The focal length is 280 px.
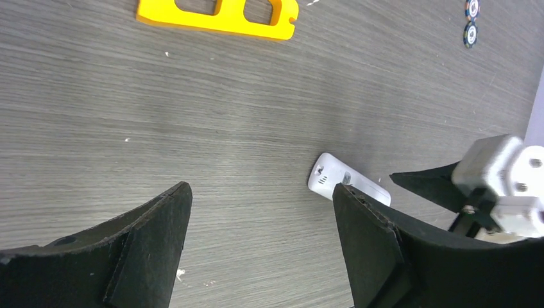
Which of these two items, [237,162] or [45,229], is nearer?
[45,229]

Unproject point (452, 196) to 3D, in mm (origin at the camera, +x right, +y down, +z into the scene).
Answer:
(184, 43, 280)

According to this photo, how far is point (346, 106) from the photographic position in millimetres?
323

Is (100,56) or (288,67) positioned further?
(288,67)

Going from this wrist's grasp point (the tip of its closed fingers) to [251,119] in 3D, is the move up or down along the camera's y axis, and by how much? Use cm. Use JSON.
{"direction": "up", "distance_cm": 5.1}

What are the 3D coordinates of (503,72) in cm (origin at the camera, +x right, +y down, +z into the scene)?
(44.6, -15.8, 52.8)

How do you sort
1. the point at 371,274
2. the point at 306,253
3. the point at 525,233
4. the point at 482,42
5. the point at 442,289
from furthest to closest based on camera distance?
the point at 482,42 → the point at 306,253 → the point at 525,233 → the point at 371,274 → the point at 442,289

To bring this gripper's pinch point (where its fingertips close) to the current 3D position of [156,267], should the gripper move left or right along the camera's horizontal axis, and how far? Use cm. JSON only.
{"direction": "left", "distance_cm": 3.9}

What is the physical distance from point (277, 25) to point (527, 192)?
214 millimetres

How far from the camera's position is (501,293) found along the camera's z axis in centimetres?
4.9

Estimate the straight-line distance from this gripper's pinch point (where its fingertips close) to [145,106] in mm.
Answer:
126

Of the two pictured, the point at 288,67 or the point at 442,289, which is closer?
the point at 442,289

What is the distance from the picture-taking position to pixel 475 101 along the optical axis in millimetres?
488

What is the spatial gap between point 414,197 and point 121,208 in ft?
1.350

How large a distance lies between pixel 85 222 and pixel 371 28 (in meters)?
0.346

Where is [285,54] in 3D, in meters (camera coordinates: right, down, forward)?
(0.013, -0.097, 0.269)

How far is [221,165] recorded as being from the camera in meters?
0.254

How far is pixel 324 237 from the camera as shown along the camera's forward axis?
0.343m

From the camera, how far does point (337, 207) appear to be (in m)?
0.141

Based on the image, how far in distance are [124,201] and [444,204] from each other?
1.033 feet

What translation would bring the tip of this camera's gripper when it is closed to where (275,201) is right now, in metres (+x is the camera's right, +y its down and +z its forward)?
(0.007, 0.031, 0.144)

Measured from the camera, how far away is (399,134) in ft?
1.273

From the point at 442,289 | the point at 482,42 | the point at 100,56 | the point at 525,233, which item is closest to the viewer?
the point at 442,289

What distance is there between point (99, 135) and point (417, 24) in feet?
1.301

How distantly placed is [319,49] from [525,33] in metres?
0.543

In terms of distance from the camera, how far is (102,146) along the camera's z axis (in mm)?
202

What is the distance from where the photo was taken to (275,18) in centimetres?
24.6
